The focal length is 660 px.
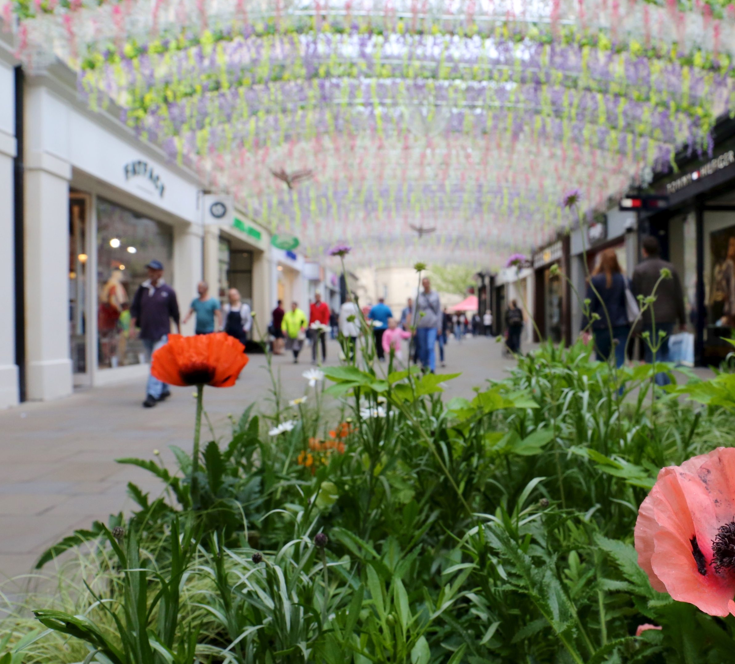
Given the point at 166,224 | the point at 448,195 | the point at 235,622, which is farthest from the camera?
the point at 448,195

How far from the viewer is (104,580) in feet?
5.76

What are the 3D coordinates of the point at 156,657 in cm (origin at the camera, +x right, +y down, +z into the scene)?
(-34, 53, 105)

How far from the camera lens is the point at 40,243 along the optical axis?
887 centimetres

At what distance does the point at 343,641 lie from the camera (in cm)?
101

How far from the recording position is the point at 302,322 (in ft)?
55.0

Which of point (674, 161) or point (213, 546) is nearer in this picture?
point (213, 546)

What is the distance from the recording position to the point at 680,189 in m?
13.3

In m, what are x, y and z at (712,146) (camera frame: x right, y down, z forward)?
(5.85, -3.14, 11.23)

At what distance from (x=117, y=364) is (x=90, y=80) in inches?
203

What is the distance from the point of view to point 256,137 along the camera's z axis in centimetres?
1439

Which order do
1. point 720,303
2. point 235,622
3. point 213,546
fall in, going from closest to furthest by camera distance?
point 235,622 < point 213,546 < point 720,303

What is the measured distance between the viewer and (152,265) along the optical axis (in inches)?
346

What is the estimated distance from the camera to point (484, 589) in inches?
48.9

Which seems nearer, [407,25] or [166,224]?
[407,25]

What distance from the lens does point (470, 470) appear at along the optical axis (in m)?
1.82

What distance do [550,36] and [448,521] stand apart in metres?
9.12

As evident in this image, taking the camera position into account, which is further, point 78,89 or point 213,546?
point 78,89

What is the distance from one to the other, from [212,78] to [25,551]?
9.47 metres

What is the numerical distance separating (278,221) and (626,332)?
16.2 meters

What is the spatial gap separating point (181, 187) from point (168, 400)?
25.4 ft

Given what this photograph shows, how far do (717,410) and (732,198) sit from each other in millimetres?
10209

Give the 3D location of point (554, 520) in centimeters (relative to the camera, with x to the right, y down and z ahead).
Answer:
(41, 42, 145)
